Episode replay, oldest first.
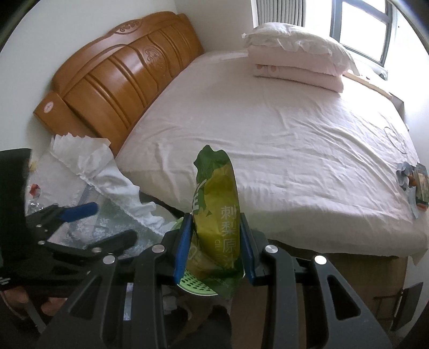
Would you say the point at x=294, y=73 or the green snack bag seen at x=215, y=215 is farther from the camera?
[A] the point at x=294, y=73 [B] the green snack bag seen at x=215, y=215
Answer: A
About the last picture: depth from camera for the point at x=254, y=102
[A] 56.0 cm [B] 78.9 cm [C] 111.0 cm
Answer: B
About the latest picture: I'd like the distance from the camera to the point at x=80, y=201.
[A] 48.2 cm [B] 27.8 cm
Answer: B
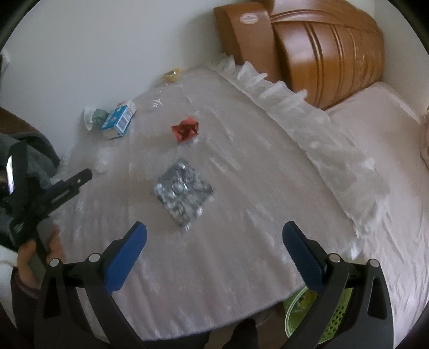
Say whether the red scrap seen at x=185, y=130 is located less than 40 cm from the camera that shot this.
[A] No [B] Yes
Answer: B
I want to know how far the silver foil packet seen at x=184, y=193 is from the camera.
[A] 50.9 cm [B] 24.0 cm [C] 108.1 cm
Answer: B
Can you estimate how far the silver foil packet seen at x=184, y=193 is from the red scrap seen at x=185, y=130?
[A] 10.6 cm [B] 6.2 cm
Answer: A
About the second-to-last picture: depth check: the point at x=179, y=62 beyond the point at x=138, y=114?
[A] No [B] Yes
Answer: B
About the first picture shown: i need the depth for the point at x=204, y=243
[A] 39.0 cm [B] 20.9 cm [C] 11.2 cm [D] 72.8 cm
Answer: C
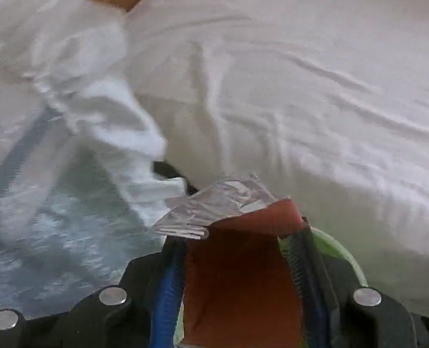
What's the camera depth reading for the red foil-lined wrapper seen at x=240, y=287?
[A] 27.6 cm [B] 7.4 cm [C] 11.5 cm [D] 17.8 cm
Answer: C
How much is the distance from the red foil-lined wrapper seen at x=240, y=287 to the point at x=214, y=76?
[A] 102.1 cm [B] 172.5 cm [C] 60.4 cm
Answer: C
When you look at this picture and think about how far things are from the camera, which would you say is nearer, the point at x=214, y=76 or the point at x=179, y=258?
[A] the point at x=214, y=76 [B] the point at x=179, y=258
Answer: B
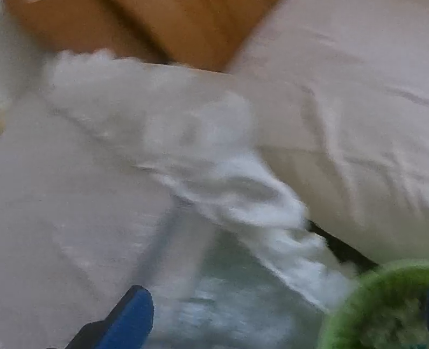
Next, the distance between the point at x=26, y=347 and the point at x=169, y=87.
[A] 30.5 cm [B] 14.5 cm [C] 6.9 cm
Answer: A
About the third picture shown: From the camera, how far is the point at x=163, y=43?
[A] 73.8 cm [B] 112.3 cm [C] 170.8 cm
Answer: A
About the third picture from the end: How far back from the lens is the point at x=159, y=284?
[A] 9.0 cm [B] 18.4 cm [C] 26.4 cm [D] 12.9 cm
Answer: B
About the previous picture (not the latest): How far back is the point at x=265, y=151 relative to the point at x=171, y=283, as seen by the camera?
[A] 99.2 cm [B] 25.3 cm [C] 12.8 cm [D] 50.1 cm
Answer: D
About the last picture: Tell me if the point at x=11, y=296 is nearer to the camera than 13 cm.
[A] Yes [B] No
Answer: B
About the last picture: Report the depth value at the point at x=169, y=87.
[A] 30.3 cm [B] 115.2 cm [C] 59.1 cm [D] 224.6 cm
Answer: A
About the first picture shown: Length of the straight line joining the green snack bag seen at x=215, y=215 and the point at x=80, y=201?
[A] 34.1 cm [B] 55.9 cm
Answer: A
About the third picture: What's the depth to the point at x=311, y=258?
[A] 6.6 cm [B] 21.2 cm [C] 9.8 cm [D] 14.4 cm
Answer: C
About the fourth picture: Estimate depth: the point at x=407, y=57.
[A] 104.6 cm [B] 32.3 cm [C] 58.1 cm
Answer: C
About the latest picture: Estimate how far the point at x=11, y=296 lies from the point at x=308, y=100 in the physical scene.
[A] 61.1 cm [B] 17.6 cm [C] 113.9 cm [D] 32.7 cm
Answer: A
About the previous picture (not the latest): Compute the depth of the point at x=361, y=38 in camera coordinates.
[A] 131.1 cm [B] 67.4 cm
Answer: B
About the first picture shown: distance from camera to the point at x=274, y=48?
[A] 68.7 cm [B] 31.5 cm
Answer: A
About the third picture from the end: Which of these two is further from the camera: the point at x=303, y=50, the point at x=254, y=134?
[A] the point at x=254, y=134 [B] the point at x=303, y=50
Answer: B
